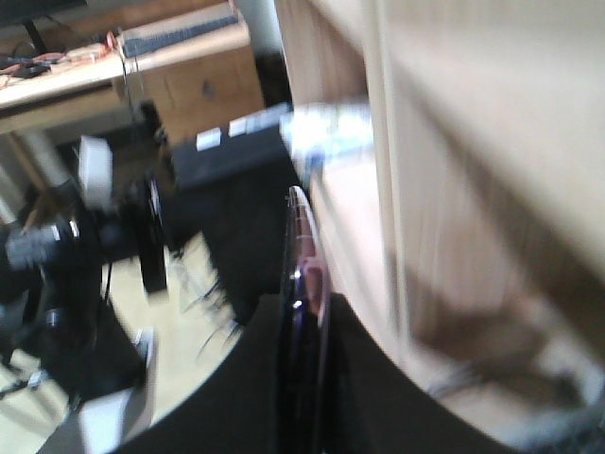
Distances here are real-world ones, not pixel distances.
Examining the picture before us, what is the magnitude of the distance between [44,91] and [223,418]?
6.108 feet

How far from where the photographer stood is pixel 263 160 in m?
1.293

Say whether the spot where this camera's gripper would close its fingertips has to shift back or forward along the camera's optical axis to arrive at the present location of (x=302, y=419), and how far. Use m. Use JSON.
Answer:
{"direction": "back", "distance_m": 0.032}

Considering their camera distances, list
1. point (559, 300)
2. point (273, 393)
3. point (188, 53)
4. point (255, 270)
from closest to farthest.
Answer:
point (273, 393), point (559, 300), point (255, 270), point (188, 53)

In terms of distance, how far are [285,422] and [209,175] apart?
3.954 feet

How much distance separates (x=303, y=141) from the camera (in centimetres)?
92.2

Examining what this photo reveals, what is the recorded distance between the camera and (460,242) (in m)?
0.448

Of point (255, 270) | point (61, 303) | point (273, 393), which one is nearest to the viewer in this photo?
point (273, 393)

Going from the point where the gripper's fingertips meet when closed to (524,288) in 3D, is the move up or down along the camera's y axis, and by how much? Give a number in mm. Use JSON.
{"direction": "down", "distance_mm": 54}

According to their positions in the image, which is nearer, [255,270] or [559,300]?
[559,300]

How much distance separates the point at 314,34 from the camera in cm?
86.5

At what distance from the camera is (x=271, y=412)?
0.223 feet

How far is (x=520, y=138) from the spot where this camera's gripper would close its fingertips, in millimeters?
161

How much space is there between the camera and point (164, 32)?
5.853 ft

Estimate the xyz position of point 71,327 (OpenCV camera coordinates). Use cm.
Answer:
(-24.4, 12.0, 48.5)

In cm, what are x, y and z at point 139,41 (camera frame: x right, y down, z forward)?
(-62.3, -63.1, 174.0)

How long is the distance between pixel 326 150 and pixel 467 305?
450mm

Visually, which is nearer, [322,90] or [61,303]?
[61,303]

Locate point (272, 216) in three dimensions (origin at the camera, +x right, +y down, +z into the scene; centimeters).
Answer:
(-10.4, 1.5, 140.4)

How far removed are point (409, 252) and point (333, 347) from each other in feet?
1.192

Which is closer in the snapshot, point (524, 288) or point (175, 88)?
point (524, 288)

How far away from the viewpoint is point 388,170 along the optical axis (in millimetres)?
404

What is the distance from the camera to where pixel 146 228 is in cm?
47.7

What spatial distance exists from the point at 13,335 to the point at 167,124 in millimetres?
1439

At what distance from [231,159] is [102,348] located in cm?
83.3

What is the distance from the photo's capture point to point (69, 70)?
5.685ft

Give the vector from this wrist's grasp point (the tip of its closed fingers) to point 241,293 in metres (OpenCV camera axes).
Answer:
(-0.215, 0.240, 1.409)
